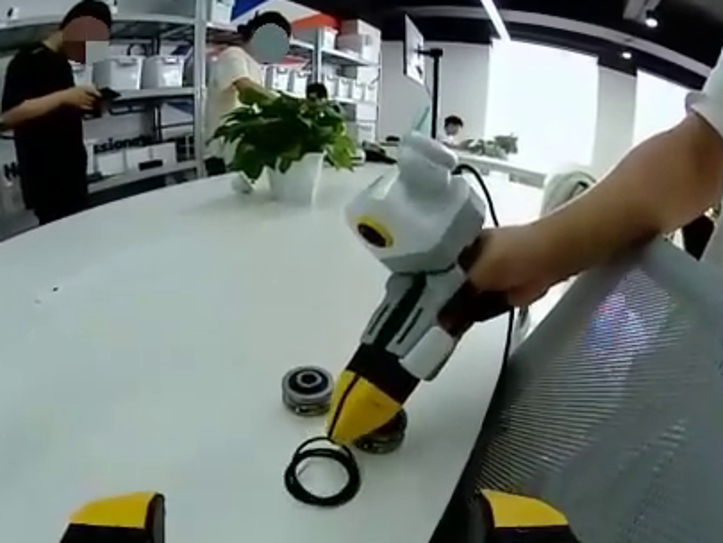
### Determine whether the surface at [141, 47] or the surface at [61, 468] is closer to the camera.
The surface at [61, 468].

### Determine whether the surface at [511, 131] or the surface at [324, 318] is closer to the camera.
The surface at [324, 318].

### Determine whether the surface at [548, 36] or the surface at [354, 361] is closer to the camera.
The surface at [354, 361].

### what depth is the surface at [495, 159] at
Measure in metres.
~3.86m.

### Q: distance between the surface at [511, 131] and the surface at [354, 361] in metres?
~5.73m.

